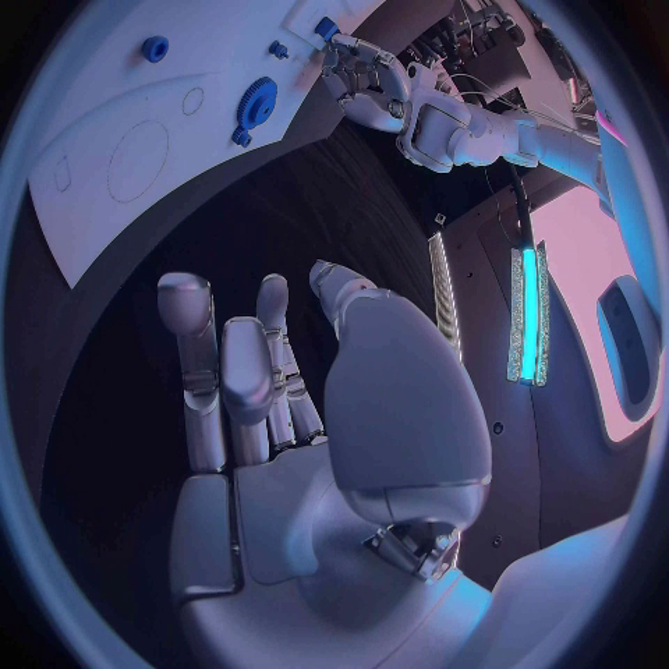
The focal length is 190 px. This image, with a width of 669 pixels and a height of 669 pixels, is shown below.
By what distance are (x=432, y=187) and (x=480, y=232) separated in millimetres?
856

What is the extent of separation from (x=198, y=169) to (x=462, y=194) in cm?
309.4

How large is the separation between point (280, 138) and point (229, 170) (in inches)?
5.04

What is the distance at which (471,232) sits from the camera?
1923 mm

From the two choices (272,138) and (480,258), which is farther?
(480,258)

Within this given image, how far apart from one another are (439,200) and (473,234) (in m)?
0.690

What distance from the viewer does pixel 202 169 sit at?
0.173 meters

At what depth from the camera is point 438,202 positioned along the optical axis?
2.265 m

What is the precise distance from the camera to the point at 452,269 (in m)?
2.034

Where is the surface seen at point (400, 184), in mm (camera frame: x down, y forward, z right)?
(-1742, 2296, 1037)

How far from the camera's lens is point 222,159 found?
0.636 ft

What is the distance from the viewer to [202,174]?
0.620 feet

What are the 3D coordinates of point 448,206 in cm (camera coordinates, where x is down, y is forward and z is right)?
(-152.3, 223.7, 177.0)

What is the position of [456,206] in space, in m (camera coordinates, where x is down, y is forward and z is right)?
(-1.508, 2.167, 1.876)

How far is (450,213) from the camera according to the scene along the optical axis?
7.487 feet

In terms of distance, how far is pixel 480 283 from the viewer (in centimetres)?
159.2

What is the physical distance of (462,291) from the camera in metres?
1.782

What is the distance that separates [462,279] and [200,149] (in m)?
2.415

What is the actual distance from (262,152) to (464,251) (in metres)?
2.528
